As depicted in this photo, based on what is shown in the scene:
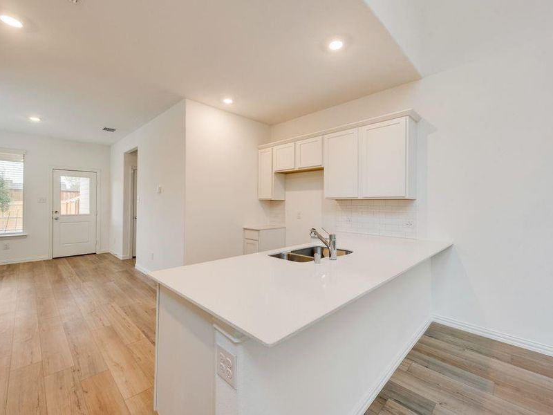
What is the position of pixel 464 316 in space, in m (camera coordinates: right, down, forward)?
(1.95, 1.14, 2.68)

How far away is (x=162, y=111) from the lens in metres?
3.87

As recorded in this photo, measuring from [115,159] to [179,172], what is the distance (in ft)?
12.0

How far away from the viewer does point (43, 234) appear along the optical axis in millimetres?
5427

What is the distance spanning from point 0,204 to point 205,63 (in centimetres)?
552

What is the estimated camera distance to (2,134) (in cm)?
495

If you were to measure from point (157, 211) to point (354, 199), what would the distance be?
3036mm

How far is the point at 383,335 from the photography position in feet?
5.97

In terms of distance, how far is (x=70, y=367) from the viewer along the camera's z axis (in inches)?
76.9

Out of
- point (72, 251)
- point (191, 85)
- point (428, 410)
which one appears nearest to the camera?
point (428, 410)

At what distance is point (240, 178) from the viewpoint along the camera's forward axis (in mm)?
4033

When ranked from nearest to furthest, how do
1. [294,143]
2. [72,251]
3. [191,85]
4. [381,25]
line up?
[381,25] < [191,85] < [294,143] < [72,251]

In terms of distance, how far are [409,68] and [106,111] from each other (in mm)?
4251

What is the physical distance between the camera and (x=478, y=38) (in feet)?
7.91

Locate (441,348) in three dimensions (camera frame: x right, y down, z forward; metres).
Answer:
(1.48, 1.27, 2.31)

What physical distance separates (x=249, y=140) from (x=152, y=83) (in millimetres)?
1644

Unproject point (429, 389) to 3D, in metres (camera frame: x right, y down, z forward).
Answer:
(1.07, 1.28, 1.79)

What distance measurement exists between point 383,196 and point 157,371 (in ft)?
8.45

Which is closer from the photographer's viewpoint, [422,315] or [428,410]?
[428,410]

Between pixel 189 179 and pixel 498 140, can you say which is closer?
pixel 498 140

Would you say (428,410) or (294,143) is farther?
(294,143)

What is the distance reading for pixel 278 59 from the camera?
249 cm

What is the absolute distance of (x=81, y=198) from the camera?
598 cm
